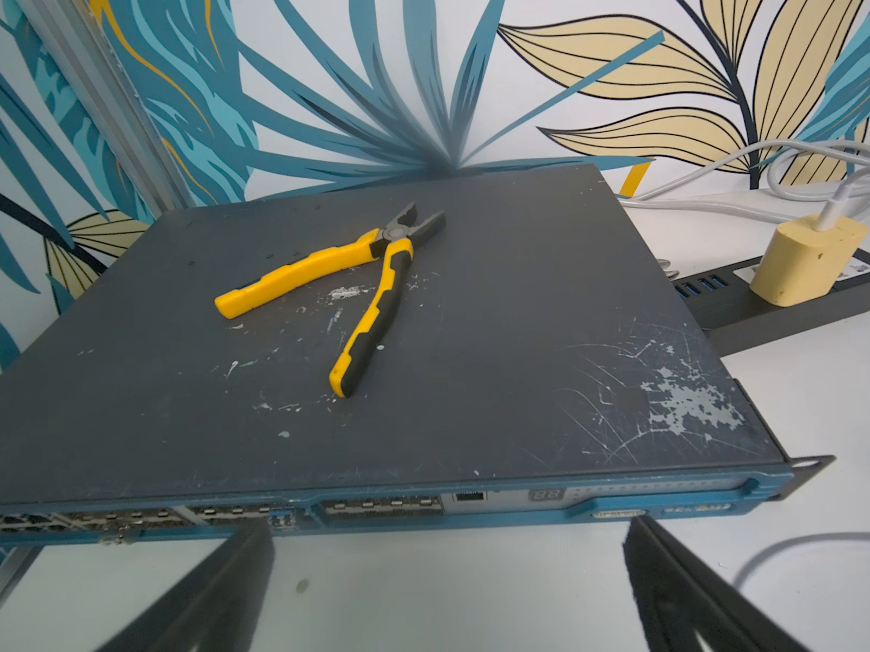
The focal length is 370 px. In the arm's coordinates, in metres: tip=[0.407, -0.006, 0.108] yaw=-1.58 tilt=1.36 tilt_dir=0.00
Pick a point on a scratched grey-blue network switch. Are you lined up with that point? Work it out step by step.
Scratched grey-blue network switch: pixel (378, 350)
Going straight down, the gripper lands at: (465, 637)
Error right in the image ≈ -0.045 m
Error up in the image ≈ 0.120 m
Image right, in the arm's axes = (cos(yaw), sin(yaw)) = (cos(-1.58), sin(-1.58)) = (-0.009, -1.000)
Image up, in the arm's axes = (-sin(yaw), cos(yaw)) = (1.000, -0.009)
Move = error right × image right + error up × image up = -0.045 × (-0.009, -1.000) + 0.120 × (1.000, -0.009) = (0.120, 0.044) m
New position = tip + move = (0.407, -0.006) + (0.120, 0.044) = (0.527, 0.038) m
Length of the move = √(0.120² + 0.044²) = 0.128 m
Lined up (within 0.02 m)? 0.128 ≥ 0.02, so no
